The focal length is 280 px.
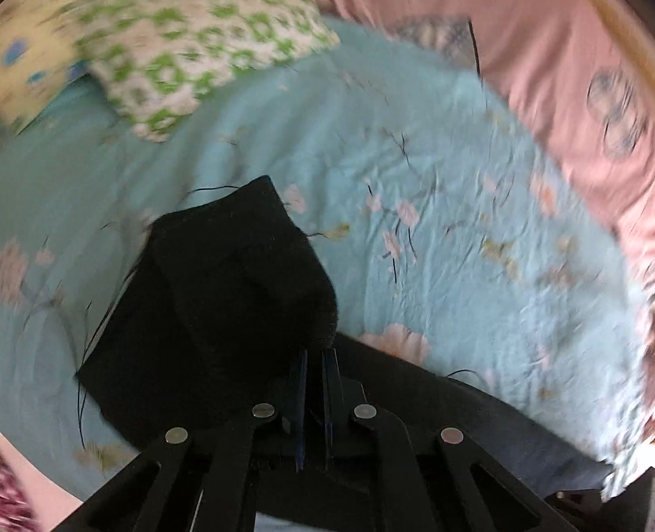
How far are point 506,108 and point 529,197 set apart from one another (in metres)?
0.18

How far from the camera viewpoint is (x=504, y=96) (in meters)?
0.37

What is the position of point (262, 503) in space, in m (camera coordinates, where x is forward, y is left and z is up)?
(0.134, 0.041, -0.158)

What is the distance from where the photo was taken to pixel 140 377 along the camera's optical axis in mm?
137

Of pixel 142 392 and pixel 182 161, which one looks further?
pixel 182 161

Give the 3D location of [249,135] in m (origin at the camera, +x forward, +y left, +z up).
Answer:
(0.258, 0.077, 0.134)

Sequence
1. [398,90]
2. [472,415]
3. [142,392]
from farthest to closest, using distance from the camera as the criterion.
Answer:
[398,90] → [472,415] → [142,392]

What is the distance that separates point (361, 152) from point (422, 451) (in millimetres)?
286

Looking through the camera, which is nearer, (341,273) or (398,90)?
(341,273)

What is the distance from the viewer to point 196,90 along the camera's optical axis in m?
0.25

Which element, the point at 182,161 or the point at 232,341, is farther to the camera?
the point at 182,161

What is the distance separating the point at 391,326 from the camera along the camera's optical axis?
0.23 metres

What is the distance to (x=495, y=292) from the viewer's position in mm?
275

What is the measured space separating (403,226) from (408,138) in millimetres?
135

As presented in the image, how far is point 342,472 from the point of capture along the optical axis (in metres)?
0.06

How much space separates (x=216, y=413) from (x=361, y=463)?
4.54 inches

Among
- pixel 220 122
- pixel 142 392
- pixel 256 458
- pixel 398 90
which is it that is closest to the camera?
pixel 256 458

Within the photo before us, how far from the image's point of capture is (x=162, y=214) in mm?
203

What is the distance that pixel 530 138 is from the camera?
403 millimetres

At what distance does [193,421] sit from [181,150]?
23.7 centimetres

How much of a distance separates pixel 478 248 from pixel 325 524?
0.31 meters

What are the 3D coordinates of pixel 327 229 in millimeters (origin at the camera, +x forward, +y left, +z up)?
(244, 0, 32)

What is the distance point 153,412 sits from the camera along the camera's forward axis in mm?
130
